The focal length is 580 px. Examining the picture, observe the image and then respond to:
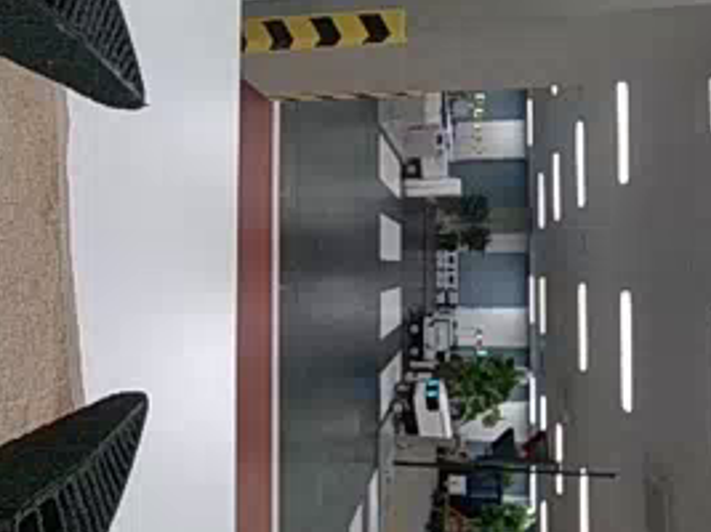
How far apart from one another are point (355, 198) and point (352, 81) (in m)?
2.944

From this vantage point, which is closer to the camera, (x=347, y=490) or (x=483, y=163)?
(x=347, y=490)

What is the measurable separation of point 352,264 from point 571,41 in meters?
3.407

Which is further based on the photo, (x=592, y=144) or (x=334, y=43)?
(x=592, y=144)

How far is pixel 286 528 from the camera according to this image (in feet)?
11.476

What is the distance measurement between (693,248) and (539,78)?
247.1 centimetres

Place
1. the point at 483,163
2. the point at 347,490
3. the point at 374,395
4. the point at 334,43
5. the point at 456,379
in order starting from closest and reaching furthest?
the point at 334,43 → the point at 347,490 → the point at 374,395 → the point at 456,379 → the point at 483,163

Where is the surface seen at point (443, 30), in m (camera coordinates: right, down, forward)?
(0.330, -0.885, 2.128)

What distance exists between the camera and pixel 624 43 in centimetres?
222.7

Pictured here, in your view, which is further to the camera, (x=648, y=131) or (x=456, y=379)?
(x=456, y=379)

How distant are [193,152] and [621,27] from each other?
2088 millimetres

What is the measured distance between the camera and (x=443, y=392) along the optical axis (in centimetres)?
745.4

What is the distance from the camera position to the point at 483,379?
9.305 metres

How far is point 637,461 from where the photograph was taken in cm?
578.2

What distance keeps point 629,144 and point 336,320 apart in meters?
3.657

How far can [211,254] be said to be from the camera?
55.1 centimetres

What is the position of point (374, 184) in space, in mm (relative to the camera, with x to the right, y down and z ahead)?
(218, -933, 6610)

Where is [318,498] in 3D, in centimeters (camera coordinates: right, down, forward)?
(-26.3, 166.3, 418.4)

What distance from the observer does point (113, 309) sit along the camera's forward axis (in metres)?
0.412

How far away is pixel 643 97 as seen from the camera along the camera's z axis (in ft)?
17.911

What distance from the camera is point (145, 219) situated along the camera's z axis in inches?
17.66

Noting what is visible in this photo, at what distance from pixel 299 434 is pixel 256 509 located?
2.371ft

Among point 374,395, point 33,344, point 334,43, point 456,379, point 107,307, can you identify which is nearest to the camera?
point 33,344
